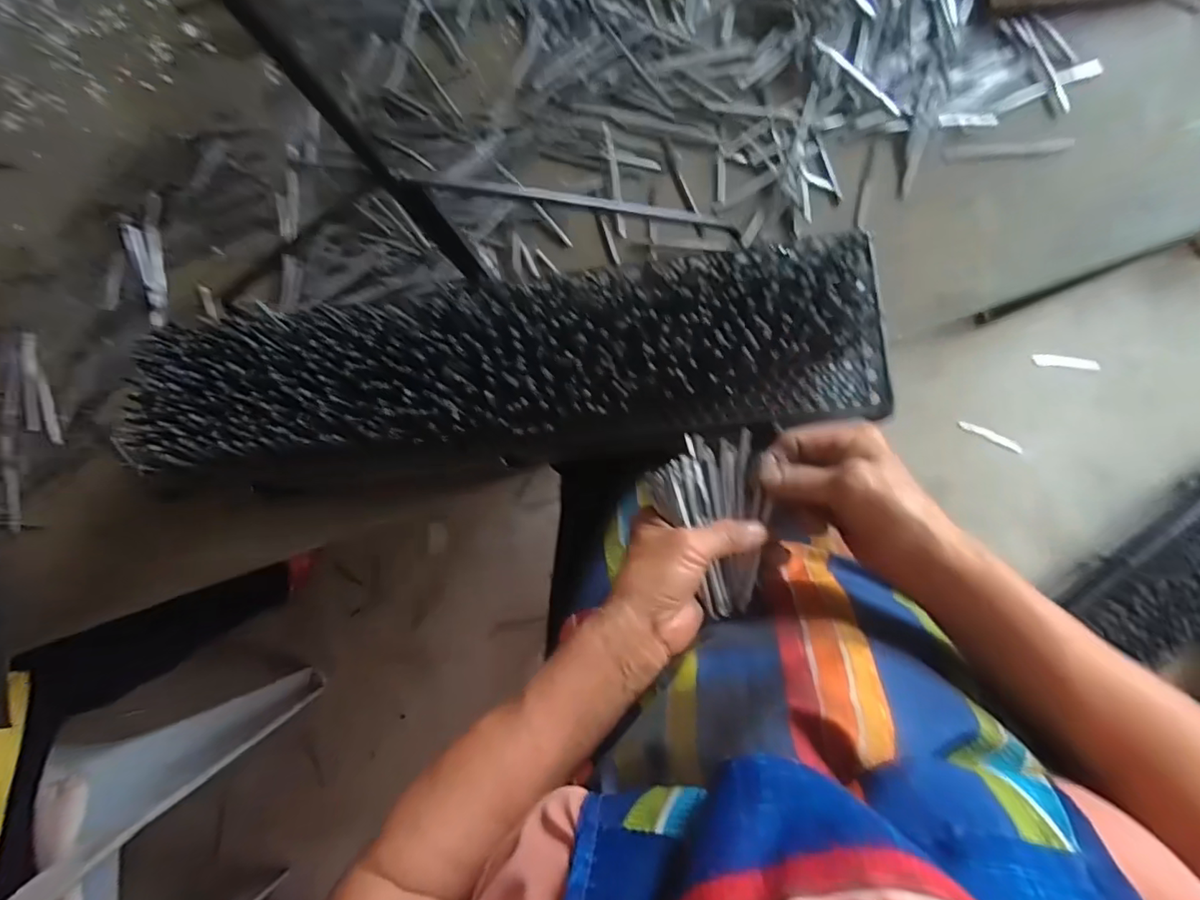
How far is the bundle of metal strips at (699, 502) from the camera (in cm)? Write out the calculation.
Edges: (696, 433), (720, 620)
True span ≈ 12.6 cm
Span in pixels = √((720 − 696)² + (620 − 433)²) = 189 px
Focal length ≈ 550 px
Distance from the camera = focal length × true span ÷ span in pixels = 550 × 12.6 ÷ 189 = 36.7 cm
